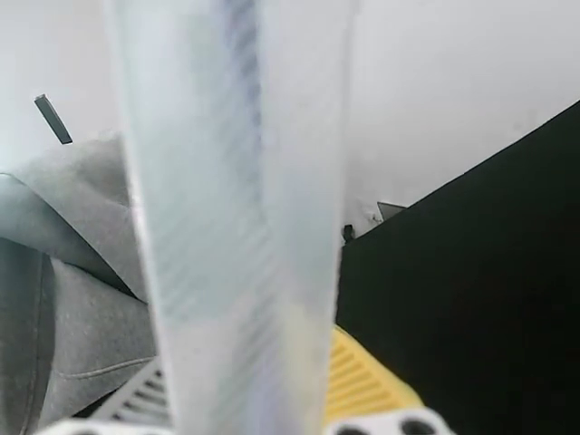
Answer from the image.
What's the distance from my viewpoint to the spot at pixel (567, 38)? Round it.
64 centimetres

